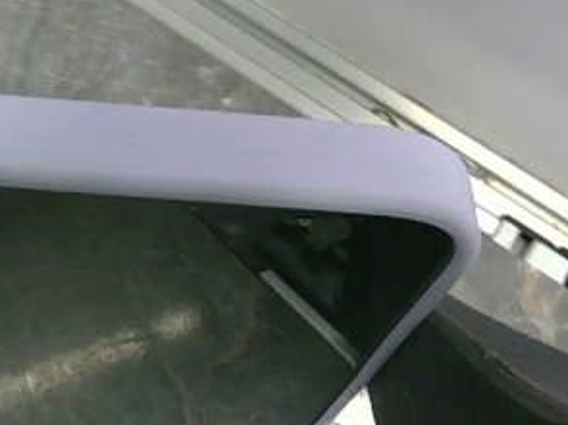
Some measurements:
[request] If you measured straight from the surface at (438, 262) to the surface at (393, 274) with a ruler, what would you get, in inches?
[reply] 0.3 inches
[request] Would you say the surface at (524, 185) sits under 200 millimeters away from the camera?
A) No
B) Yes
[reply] A) No
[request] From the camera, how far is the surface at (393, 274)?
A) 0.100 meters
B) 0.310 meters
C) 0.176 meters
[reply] A) 0.100 meters
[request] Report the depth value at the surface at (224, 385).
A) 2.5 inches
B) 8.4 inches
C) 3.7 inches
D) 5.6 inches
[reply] D) 5.6 inches
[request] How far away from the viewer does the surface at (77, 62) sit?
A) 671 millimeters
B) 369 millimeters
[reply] B) 369 millimeters
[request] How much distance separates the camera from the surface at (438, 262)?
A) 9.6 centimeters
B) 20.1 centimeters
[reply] A) 9.6 centimeters
